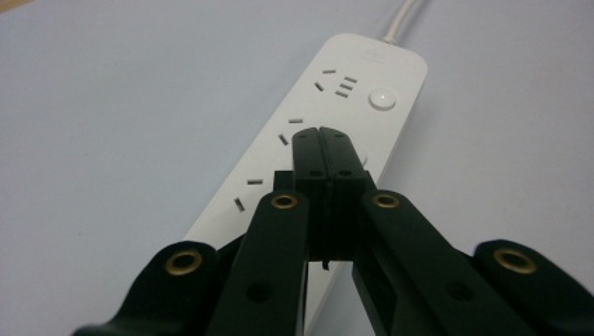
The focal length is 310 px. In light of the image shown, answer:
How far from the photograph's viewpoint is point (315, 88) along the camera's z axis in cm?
18.7

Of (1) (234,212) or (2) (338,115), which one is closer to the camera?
(1) (234,212)

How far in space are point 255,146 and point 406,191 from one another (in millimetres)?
93

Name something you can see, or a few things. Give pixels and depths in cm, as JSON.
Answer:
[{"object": "power strip", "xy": [336, 105], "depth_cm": 17.9}, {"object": "round button", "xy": [381, 100], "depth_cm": 17.6}]

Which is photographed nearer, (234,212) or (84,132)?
(234,212)

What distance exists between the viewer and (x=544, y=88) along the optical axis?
21.2 cm

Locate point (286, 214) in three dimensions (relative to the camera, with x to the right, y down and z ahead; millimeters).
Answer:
(-3, 11, 74)

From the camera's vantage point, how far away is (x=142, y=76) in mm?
247

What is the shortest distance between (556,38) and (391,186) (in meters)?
0.190

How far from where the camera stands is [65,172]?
8.01 inches

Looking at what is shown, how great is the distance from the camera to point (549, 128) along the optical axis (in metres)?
0.196

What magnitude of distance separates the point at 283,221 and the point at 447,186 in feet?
0.471

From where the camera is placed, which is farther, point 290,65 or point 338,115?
point 290,65

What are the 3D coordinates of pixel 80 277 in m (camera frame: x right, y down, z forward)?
(-0.120, 0.061, 0.167)

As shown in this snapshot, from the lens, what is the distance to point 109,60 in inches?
10.23

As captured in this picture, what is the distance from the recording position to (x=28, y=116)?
0.765ft

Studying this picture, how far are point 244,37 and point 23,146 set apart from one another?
7.35 inches

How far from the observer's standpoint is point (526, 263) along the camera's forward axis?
0.061 m
